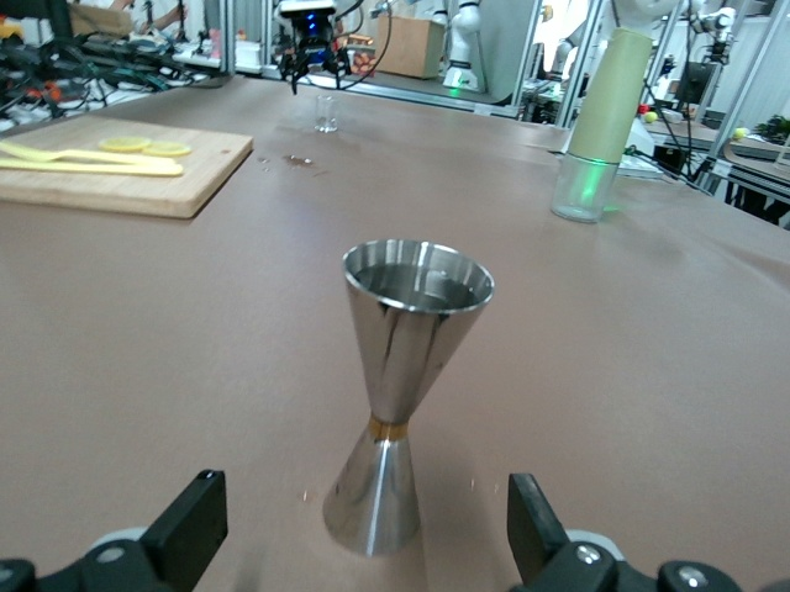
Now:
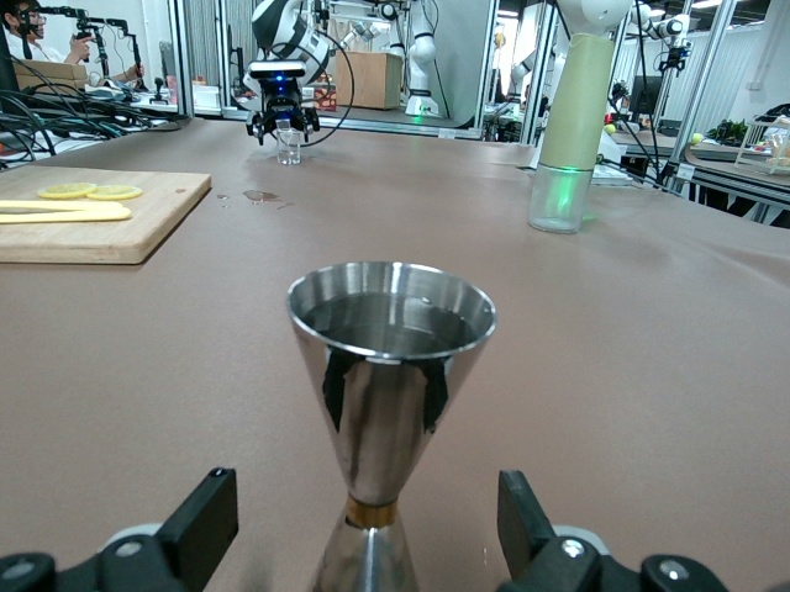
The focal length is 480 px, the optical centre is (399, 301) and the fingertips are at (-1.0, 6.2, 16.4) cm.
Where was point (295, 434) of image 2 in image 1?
[324, 376]
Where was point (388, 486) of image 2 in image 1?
[402, 410]
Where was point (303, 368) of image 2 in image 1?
[346, 316]
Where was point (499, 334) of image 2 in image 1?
[511, 313]
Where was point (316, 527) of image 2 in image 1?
[339, 446]
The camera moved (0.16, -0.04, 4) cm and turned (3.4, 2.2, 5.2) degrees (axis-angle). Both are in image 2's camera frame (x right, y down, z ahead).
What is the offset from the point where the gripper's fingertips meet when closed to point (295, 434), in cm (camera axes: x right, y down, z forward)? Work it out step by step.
Match in image 1: (324, 376)
Lens distortion: small
Without the rotation = (324, 376) rotated by (-3.4, -2.2, -5.2) degrees = (313, 414)
Disparity in y = 414 - 434 = -20 px
Pixels from centre = 414 - 301 = 113 px
Depth = (focal length * move down - pixels from centre * move ahead) / disparity = (480 * (-0.04) - 113 * 4) / (-20) = (-19.2 - 452) / (-20) = -471.2 / (-20) = 23.6 cm
Right of the camera = (x - centre x) * depth / focal length = (295 - 399) * 23.6 / 480 = -5.1 cm
Down from the camera = (y - centre y) * depth / focal length = (434 - 301) * 23.6 / 480 = 6.5 cm
From the fingertips = (right, down, depth) - fingertips = (-5.1, 6.5, 23.6) - (-1.0, 6.2, 16.4) = (-4.1, 0.3, 7.2) cm
Between the fingers? no
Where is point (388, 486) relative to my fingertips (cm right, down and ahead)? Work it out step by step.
Match in image 1: (402, 410)
Lens distortion: small
Without the rotation = (402, 410) rotated by (-3.4, -2.2, -5.2) degrees = (395, 440)
Disparity in y = 440 - 486 = -46 px
Pixels from centre = 440 - 301 = 139 px
Depth = (focal length * move down - pixels from centre * move ahead) / disparity = (480 * (-0.04) - 139 * 4) / (-46) = (-19.2 - 556) / (-46) = -575.2 / (-46) = 12.5 cm
Right of the camera = (x - centre x) * depth / focal length = (388 - 399) * 12.5 / 480 = -0.3 cm
Down from the camera = (y - centre y) * depth / focal length = (486 - 301) * 12.5 / 480 = 4.8 cm
From the fingertips = (right, down, depth) - fingertips = (-0.3, 4.8, 12.5) - (-1.0, 6.2, 16.4) = (0.7, -1.4, -3.9) cm
Between the fingers? maybe
